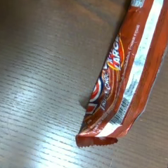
1. Say how far the candy bar at (134, 58) is from the spot at (69, 114). Give it in mm. Number only.
94
2. If I'm looking through this camera, how far away is the candy bar at (134, 58) (mm)? Number only.
198
3. Now find how far the spot at (72, 138) is from the spot at (154, 12). Give it in mm. Number only.
154
4. Say the depth of the spot at (23, 102). Give it in mm. Number only.
242
5. What's the distance between the spot at (17, 54) and the spot at (10, 119) (mm)? Number only.
75
